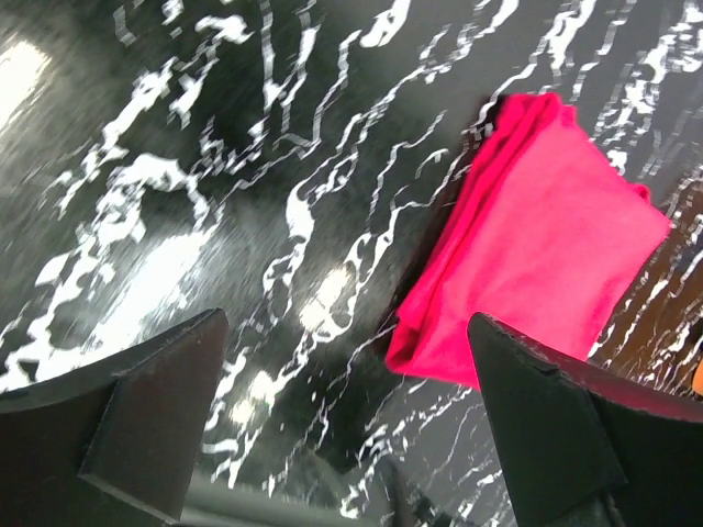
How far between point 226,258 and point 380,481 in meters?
0.244

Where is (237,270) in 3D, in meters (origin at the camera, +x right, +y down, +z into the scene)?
(-0.066, 0.002, 0.246)

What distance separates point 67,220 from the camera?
20.0 cm

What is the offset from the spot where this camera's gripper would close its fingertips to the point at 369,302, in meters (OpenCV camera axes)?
(0.013, 0.005, 0.147)

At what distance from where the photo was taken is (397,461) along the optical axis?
14.38 inches

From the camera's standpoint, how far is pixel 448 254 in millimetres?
292

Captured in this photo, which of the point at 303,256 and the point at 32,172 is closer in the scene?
the point at 32,172

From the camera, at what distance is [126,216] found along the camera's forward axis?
0.692 ft

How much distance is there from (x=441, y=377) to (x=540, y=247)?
0.122m

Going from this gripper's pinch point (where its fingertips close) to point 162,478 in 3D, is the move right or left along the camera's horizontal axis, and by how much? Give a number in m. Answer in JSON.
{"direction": "left", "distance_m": 0.043}

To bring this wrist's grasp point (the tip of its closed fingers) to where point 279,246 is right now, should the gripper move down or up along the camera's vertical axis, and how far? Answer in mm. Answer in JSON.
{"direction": "up", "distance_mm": 32}

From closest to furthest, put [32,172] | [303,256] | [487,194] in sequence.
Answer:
[32,172] → [303,256] → [487,194]

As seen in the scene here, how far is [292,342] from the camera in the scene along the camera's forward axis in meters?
0.278

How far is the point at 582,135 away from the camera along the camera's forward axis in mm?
297

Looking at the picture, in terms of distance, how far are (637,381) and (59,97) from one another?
0.627 m

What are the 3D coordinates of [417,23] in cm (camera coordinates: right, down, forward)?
(3.8, -14.2, 24.7)

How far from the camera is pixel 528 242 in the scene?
31.2 centimetres

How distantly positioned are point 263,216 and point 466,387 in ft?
0.789

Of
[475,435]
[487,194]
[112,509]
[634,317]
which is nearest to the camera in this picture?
[112,509]

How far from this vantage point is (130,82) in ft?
0.636

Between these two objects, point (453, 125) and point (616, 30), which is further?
point (616, 30)

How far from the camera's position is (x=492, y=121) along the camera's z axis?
0.966 feet

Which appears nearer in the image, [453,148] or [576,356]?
[453,148]

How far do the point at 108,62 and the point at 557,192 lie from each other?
0.943ft

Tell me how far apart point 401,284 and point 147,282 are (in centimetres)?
16.3

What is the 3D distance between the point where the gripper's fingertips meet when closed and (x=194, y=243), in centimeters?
12.0

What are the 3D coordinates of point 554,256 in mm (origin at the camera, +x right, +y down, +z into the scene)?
(155, -9, 328)
